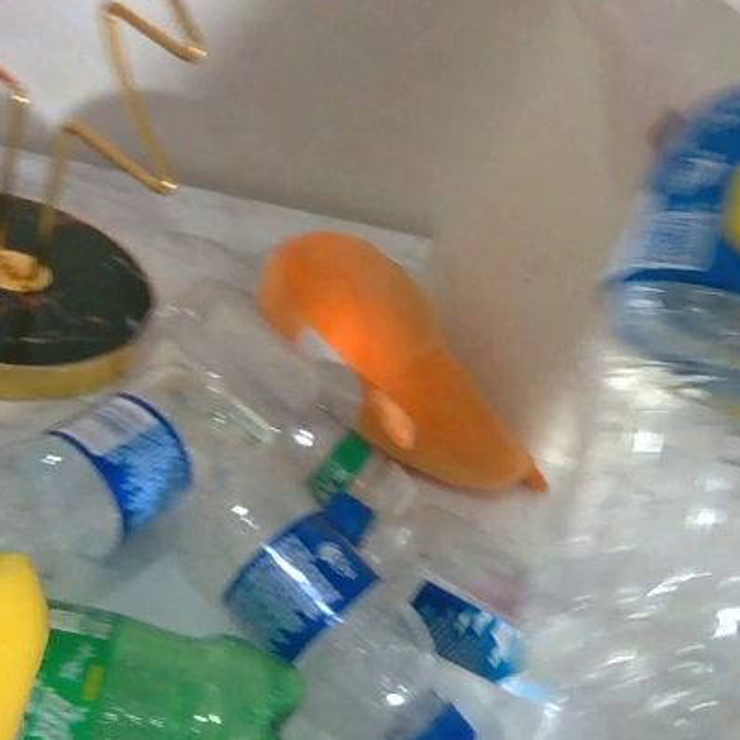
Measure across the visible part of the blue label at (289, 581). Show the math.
Physical span ≈ 4.1 cm
Endpoints: (259, 550), (332, 624)
Span in pixels = √((332 - 259)² + (624 - 550)²) = 104 px
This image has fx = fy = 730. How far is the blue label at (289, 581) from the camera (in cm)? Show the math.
Depth = focal length × physical span / span in pixels = 730 × 4.1 / 104 = 28.8 cm
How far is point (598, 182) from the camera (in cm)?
41.5
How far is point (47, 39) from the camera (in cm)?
48.0
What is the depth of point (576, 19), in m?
0.420
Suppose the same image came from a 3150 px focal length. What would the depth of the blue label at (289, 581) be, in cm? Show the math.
Depth = focal length × physical span / span in pixels = 3150 × 4.1 / 104 = 124.2 cm
